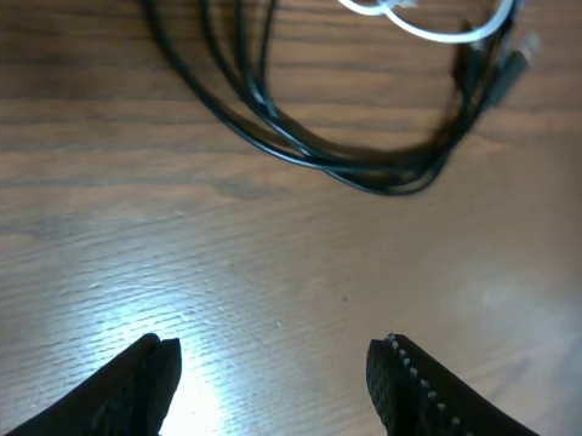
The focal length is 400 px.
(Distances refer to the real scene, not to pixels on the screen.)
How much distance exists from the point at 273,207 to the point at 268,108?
50 mm

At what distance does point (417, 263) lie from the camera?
10.05 inches

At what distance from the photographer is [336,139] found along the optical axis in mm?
212

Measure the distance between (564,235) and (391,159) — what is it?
189 mm

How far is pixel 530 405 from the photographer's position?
345 mm

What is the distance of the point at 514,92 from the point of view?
10.43 inches

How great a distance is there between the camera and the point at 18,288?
15.9cm

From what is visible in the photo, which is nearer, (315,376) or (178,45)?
(178,45)

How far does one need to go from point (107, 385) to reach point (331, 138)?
169mm

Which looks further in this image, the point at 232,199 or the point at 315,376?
the point at 315,376

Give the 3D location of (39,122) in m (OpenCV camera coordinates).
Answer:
(-0.100, -0.038, 0.152)

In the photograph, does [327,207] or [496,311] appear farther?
[496,311]

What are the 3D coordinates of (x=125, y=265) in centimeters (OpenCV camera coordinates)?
(-7.5, 2.2, 17.6)

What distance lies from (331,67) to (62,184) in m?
0.139

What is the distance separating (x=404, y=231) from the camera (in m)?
0.245

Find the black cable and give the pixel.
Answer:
[284, 133]

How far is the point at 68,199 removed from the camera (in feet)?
0.528

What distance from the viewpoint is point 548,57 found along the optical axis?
10.75 inches
